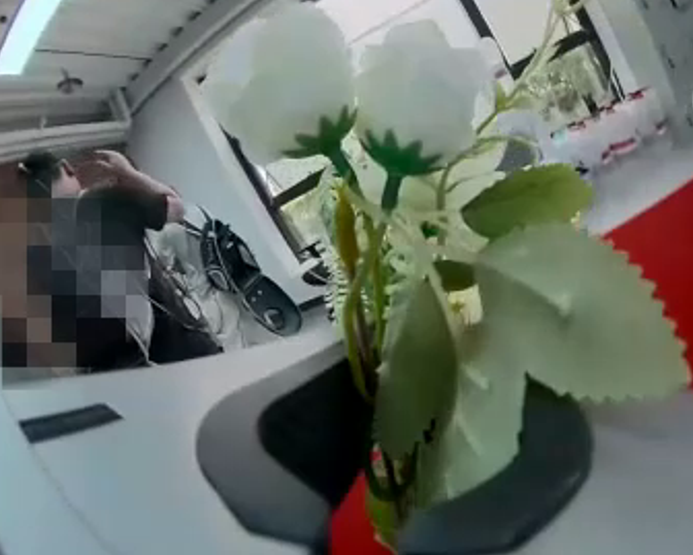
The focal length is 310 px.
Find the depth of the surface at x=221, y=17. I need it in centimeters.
206.2 centimeters
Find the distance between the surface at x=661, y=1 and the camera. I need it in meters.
0.836 meters
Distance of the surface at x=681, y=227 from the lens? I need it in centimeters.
28.6 centimeters
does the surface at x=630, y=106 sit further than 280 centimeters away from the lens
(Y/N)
N
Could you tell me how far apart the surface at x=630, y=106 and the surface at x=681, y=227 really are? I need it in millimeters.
2219 millimeters
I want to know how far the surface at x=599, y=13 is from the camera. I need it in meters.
1.311 meters
